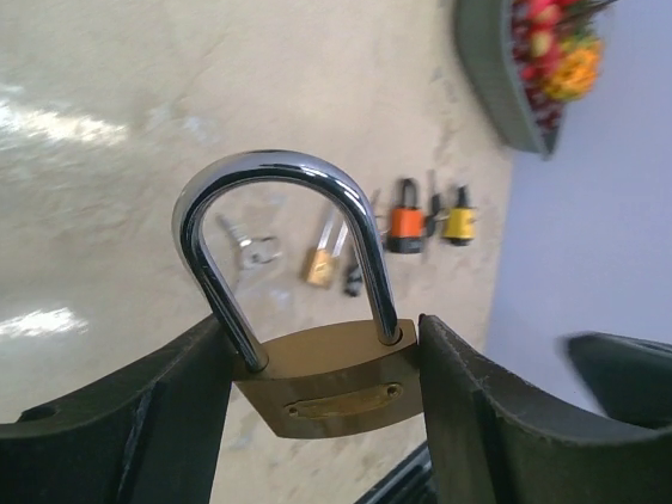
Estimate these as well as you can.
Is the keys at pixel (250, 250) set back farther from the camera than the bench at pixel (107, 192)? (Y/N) Y.
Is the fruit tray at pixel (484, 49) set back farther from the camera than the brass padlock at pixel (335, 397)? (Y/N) Y.
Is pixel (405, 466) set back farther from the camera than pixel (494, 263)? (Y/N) N.
